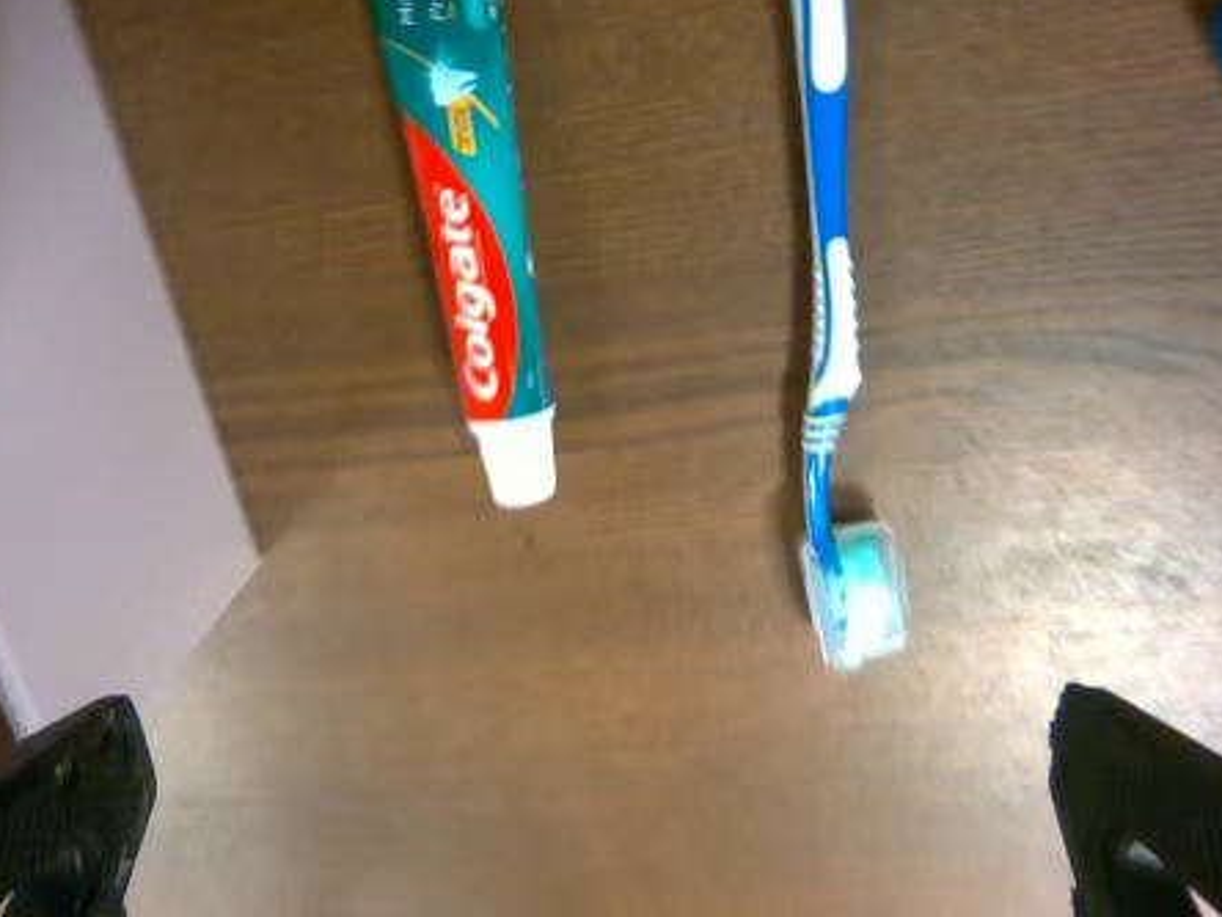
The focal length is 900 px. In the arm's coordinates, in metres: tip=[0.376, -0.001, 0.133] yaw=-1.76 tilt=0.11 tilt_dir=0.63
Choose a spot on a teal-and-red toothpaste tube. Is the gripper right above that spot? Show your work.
Teal-and-red toothpaste tube: pixel (483, 191)
Where the gripper would land: (624, 367)
Offset right in the image ≈ -0.031 m
Offset up in the image ≈ 0.045 m
Image right, in the arm's axes = (cos(yaw), sin(yaw)) = (cos(-1.76), sin(-1.76)) = (-0.188, -0.982)
Image up, in the arm's axes = (-sin(yaw), cos(yaw)) = (0.982, -0.188)
Move = offset right × image right + offset up × image up = -0.031 × (-0.188, -0.982) + 0.045 × (0.982, -0.188) = (0.050, 0.022) m
Goal = tip + move = (0.376, -0.001) + (0.050, 0.022) = (0.426, 0.021) m
Distance to move = √(0.050² + 0.022²) = 0.055 m
Lined up (within 0.02 m)? 0.055 ≥ 0.02, so no
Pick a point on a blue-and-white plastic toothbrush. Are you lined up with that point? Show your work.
Blue-and-white plastic toothbrush: pixel (849, 557)
Where the gripper would land: (624, 367)
Offset right in the image ≈ 0.058 m
Offset up in the image ≈ -0.045 m
Image right, in the arm's axes = (cos(yaw), sin(yaw)) = (cos(-1.76), sin(-1.76)) = (-0.188, -0.982)
Image up, in the arm's axes = (-sin(yaw), cos(yaw)) = (0.982, -0.188)
Move = offset right × image right + offset up × image up = 0.058 × (-0.188, -0.982) + (-0.045) × (0.982, -0.188) = (-0.055, -0.048) m
Goal = tip + move = (0.376, -0.001) + (-0.055, -0.048) = (0.321, -0.049) m
Distance to move = √((-0.055)² + (-0.048)²) = 0.073 m
Lined up (within 0.02 m)? 0.073 ≥ 0.02, so no
